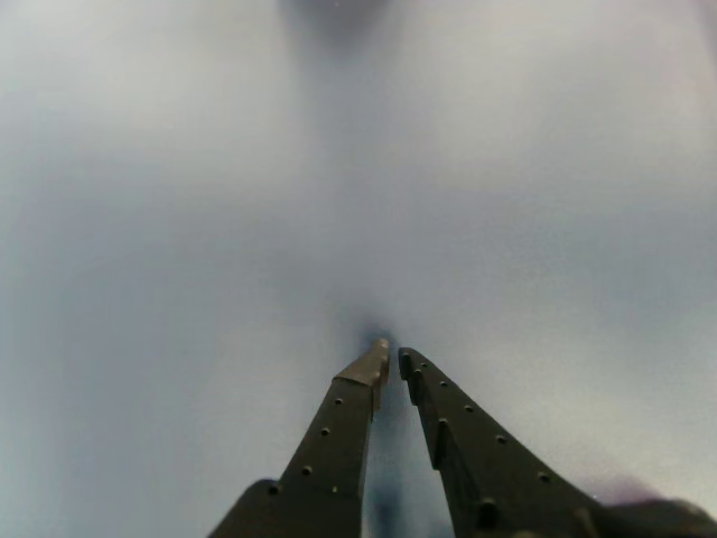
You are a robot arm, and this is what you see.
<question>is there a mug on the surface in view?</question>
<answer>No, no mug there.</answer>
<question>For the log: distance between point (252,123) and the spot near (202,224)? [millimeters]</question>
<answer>approximately 60 mm</answer>
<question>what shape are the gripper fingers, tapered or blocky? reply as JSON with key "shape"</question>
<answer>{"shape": "tapered"}</answer>
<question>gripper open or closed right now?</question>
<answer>Almost fully closed.</answer>
